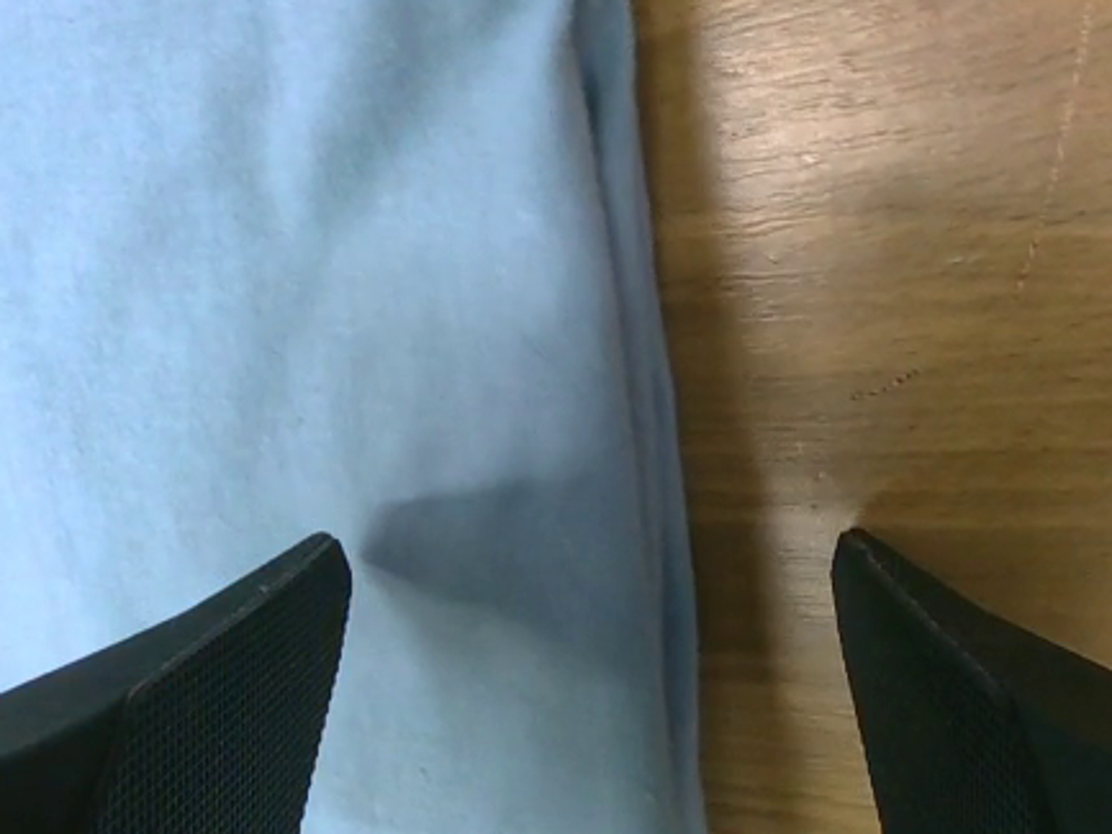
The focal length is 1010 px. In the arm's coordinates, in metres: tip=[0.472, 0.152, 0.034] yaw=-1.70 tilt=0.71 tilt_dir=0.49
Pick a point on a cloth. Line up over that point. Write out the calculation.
Cloth: pixel (222, 209)
Going straight down, the gripper lands at: (584, 554)
Gap right in the image ≈ -0.056 m
Gap up in the image ≈ 0.049 m
Image right, in the arm's axes = (cos(yaw), sin(yaw)) = (cos(-1.70), sin(-1.70)) = (-0.129, -0.992)
Image up, in the arm's axes = (-sin(yaw), cos(yaw)) = (0.992, -0.129)
Move = gap right * image right + gap up * image up = -0.056 * (-0.129, -0.992) + 0.049 * (0.992, -0.129) = (0.056, 0.049) m
New position = tip + move = (0.472, 0.152) + (0.056, 0.049) = (0.528, 0.201) m
Length of the move = sqrt(0.056^2 + 0.049^2) = 0.074 m
Lined up to begin with (within 0.02 m)? 0.074 >= 0.02, so no
